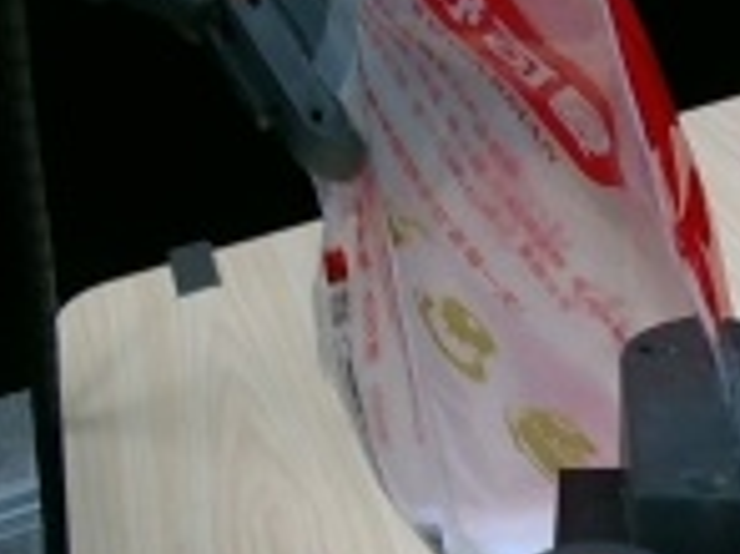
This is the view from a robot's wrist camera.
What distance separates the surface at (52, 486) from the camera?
0.472 meters.
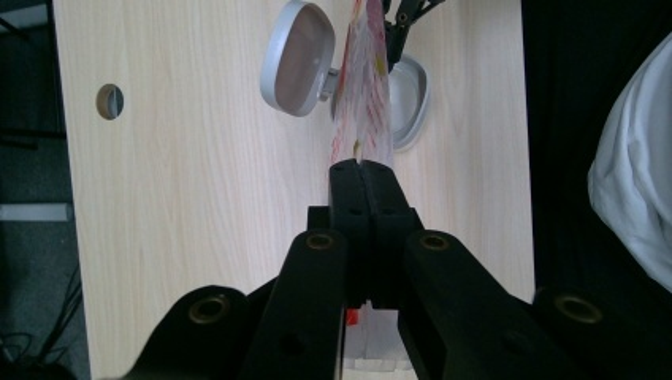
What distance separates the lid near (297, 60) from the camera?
0.235 meters.
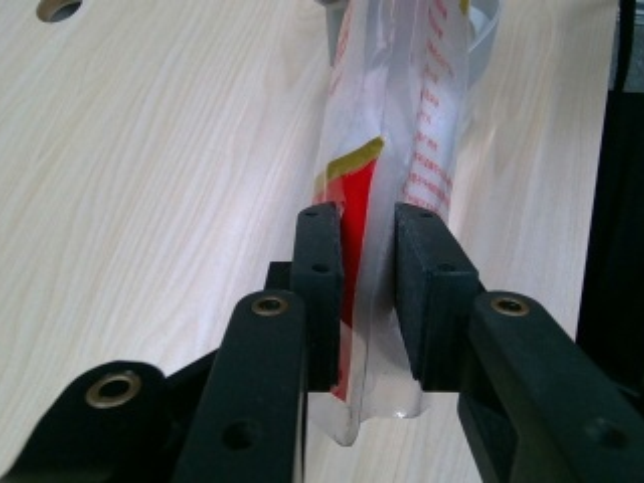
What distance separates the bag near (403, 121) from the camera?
0.115 meters.
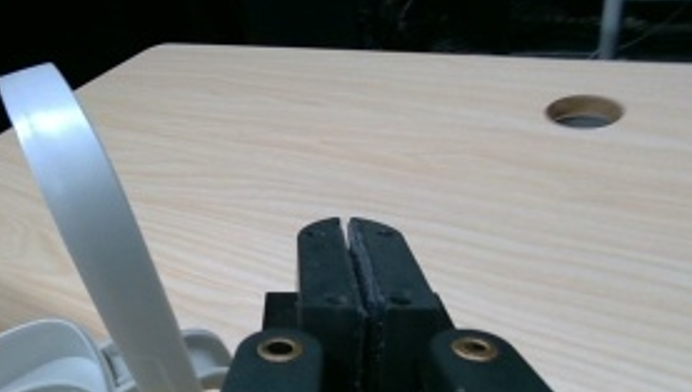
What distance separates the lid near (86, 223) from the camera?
0.086 meters.
